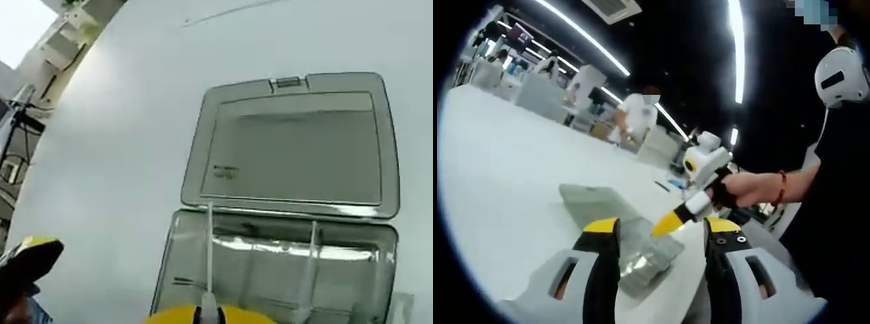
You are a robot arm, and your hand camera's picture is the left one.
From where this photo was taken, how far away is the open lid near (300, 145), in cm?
18.3 centimetres

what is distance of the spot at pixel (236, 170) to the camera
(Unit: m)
0.199 metres

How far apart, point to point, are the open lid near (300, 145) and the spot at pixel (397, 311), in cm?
14.8 centimetres

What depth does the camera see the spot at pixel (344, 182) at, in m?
0.153 metres

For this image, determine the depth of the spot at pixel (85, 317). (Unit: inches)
9.5 inches

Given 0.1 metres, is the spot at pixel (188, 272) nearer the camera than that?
No

